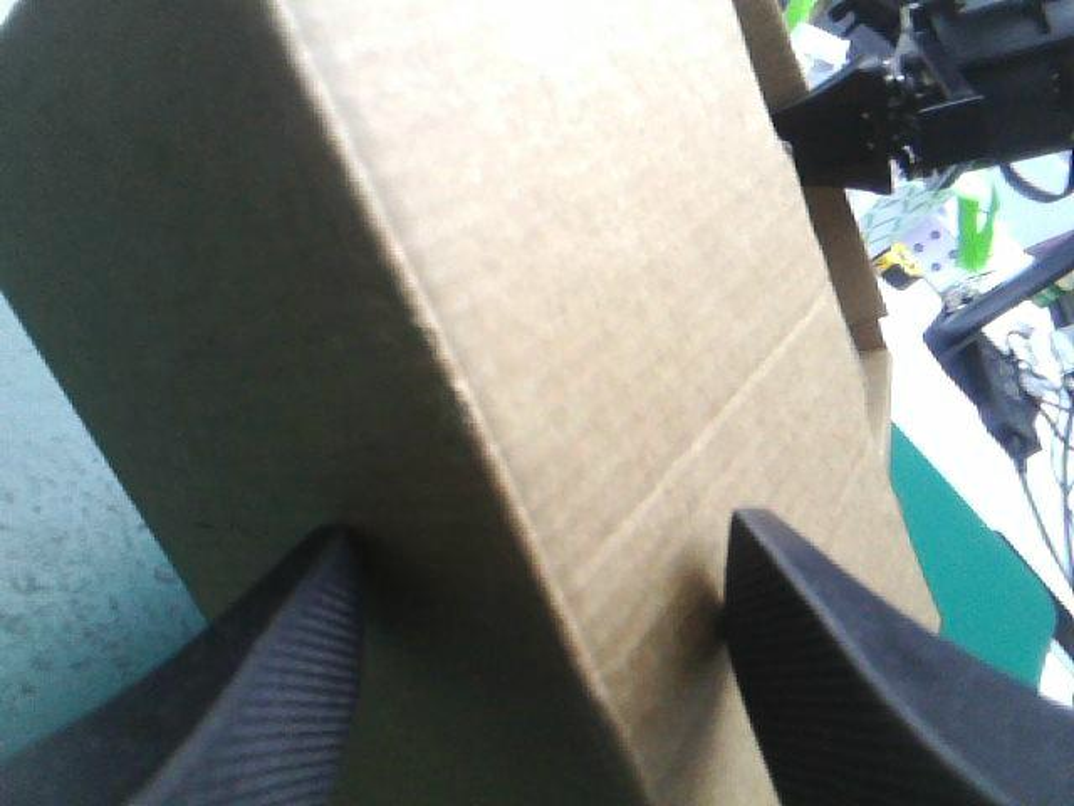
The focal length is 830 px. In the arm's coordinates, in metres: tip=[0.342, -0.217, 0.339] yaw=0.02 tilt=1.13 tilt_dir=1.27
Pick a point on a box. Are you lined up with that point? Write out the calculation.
Box: at (460, 277)
Spot straight below the gripper: (541, 579)
Offset right in the picture ≈ -0.031 m
Offset up in the picture ≈ 0.022 m
Picture right, in the arm's axes = (cos(yaw), sin(yaw)) = (cos(0.02), sin(0.02)) = (1.000, 0.020)
Picture up, in the arm's axes = (-sin(yaw), cos(yaw)) = (-0.020, 1.000)
Move = offset right · picture right + offset up · picture up = -0.031 · (1.000, 0.020) + 0.022 · (-0.020, 1.000) = (-0.031, 0.021) m
New position = tip + move = (0.342, -0.217) + (-0.031, 0.021) = (0.311, -0.196) m
Distance to move = √((-0.031)² + 0.021²) = 0.037 m
Lined up (within 0.02 m)? 0.037 ≥ 0.02, so no
